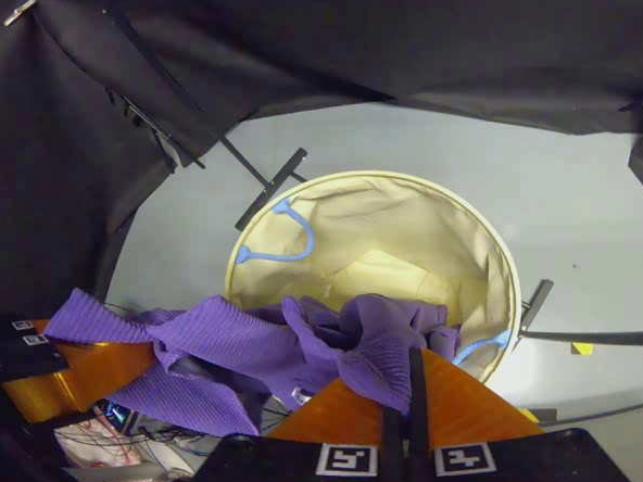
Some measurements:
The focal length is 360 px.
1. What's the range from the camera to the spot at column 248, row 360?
Roughly 17 cm from the viewpoint.
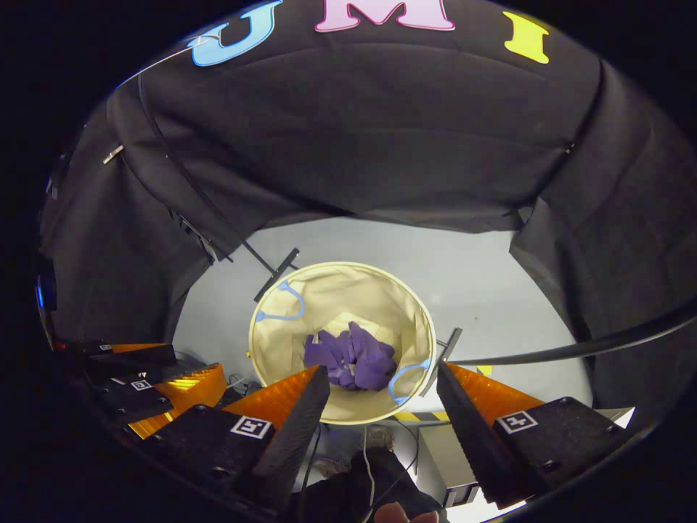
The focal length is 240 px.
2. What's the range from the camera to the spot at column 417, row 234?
Roughly 90 cm from the viewpoint.
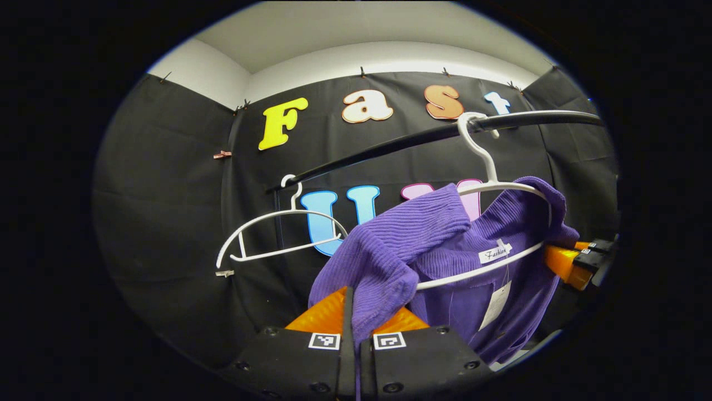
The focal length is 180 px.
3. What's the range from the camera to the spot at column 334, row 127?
Roughly 74 cm from the viewpoint.
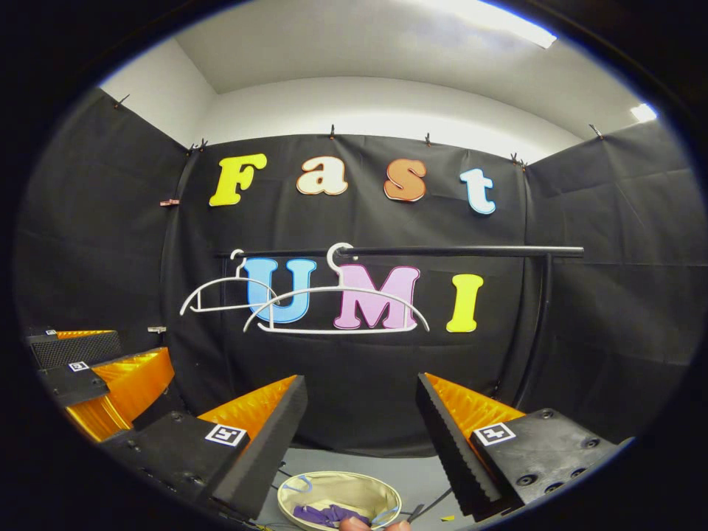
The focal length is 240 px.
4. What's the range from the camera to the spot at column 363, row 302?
Roughly 98 cm from the viewpoint.
